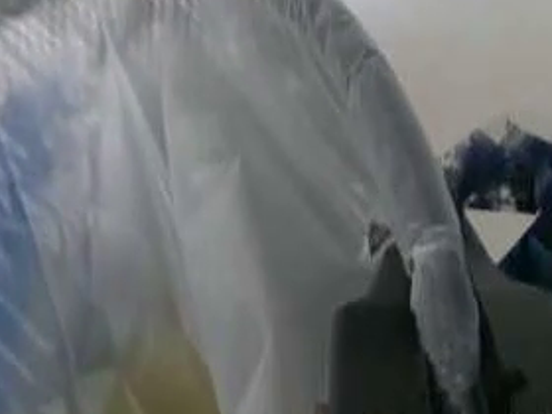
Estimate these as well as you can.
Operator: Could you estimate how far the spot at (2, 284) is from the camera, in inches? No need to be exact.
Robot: 8 inches
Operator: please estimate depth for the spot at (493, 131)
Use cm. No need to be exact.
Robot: 41 centimetres
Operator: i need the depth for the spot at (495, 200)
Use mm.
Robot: 420 millimetres
